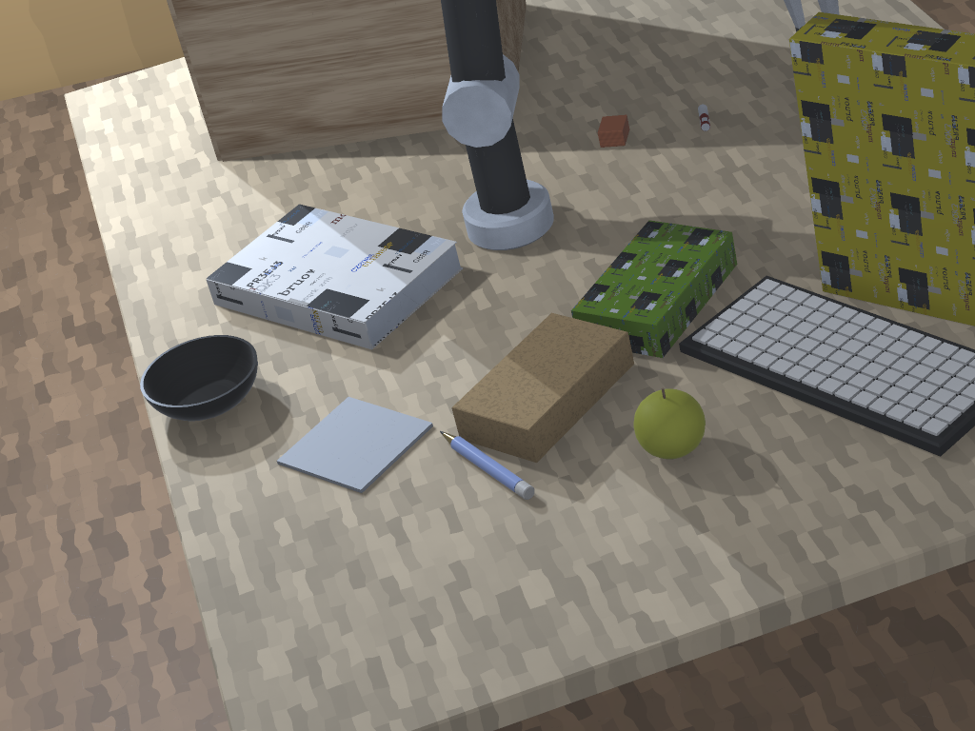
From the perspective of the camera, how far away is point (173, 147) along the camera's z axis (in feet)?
8.45

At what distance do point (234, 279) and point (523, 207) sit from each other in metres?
0.31

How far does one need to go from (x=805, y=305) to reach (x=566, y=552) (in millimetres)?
376

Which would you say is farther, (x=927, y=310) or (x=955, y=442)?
(x=927, y=310)

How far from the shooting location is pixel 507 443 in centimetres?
193.1

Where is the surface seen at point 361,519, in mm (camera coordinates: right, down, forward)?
(-114, 139, 1908)

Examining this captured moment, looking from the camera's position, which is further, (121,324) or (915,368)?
(121,324)

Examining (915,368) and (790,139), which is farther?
(790,139)

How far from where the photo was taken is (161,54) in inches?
176.01

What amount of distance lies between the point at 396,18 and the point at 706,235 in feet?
1.67

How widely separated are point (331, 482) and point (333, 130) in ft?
2.13

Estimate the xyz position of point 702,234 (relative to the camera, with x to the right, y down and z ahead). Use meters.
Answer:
(0.213, -0.130, 2.102)

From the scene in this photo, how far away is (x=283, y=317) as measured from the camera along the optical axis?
86.28 inches

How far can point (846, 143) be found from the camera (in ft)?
6.30

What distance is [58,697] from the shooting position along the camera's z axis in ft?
9.51

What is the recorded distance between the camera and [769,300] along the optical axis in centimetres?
202.7

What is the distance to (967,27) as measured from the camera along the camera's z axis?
3.91 meters

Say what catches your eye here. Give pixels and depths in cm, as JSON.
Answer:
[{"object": "book", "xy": [335, 275], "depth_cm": 219.1}, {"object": "block", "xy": [613, 130], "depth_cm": 234.8}]
